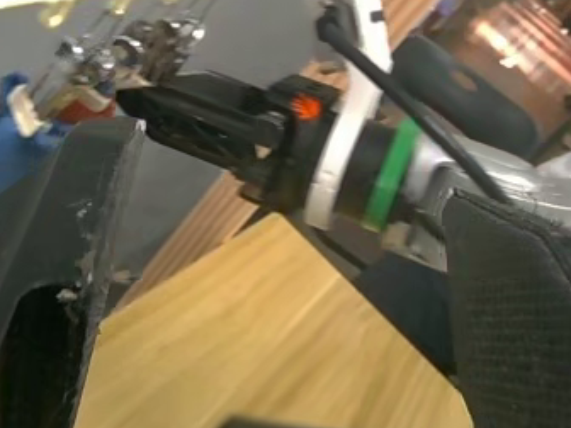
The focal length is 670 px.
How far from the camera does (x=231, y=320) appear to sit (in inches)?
22.66

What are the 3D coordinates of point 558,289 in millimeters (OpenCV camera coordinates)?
(30, 8, 75)

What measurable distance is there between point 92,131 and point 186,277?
1.715ft

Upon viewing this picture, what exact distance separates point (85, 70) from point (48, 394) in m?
0.186

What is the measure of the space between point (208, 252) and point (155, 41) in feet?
1.400

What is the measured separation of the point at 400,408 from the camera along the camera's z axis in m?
0.576

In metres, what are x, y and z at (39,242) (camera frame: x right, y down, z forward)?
(-0.024, 0.003, 0.065)

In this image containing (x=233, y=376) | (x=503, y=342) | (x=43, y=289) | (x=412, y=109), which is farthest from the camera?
(x=233, y=376)

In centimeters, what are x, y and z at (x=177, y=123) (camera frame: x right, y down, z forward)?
(-4.4, -3.7, 26.8)

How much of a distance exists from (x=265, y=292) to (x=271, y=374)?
9.7cm

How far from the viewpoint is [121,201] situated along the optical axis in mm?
78

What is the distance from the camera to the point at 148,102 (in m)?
0.263

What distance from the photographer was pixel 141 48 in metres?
0.242

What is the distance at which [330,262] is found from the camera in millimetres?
706

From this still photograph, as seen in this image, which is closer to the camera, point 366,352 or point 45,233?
point 45,233

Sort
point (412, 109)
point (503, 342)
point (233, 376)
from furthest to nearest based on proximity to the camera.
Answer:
point (233, 376) > point (412, 109) > point (503, 342)

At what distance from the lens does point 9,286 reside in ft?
0.199

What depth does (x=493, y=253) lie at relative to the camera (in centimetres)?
9.0

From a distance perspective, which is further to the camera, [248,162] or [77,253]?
[248,162]

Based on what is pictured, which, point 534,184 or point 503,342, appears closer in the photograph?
point 503,342

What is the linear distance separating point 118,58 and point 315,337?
40.8 cm

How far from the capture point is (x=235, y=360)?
0.538m
